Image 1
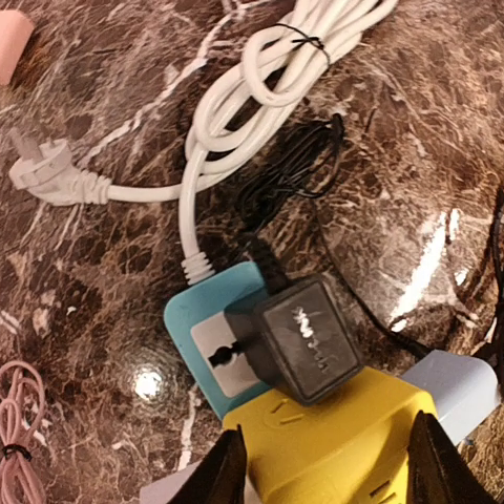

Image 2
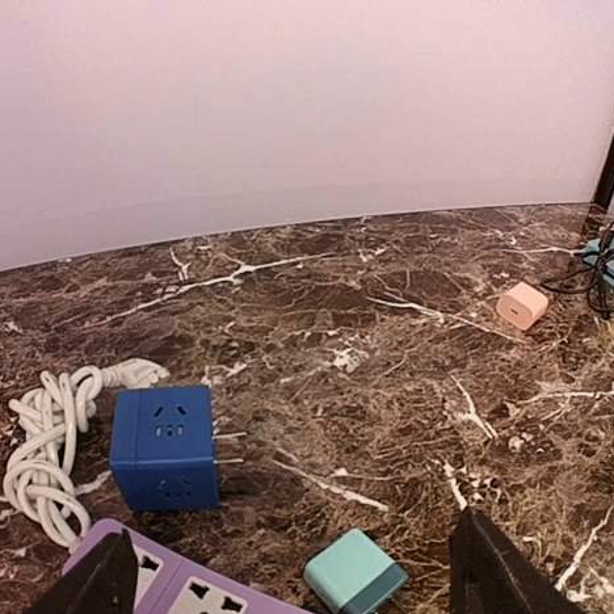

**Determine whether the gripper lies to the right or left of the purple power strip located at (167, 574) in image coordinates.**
Right.

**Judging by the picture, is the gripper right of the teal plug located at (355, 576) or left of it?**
Left.

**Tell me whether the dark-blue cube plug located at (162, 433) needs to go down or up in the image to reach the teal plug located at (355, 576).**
Down.

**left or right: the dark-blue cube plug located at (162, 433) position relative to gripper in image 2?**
Left.

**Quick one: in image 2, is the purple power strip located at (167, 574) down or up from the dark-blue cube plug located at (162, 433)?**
Down.

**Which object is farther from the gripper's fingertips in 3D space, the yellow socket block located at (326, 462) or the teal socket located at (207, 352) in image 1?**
The teal socket.

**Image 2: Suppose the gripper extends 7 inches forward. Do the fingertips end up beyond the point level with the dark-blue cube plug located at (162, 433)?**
Yes.

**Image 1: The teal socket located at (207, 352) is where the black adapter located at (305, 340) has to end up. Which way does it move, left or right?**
Left.

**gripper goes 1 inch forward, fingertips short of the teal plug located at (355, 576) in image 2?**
Yes.

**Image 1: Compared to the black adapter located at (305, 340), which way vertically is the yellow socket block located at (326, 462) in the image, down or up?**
Down.

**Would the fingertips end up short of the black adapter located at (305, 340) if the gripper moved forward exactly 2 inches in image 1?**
No.

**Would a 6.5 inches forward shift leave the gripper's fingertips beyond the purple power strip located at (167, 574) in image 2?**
Yes.

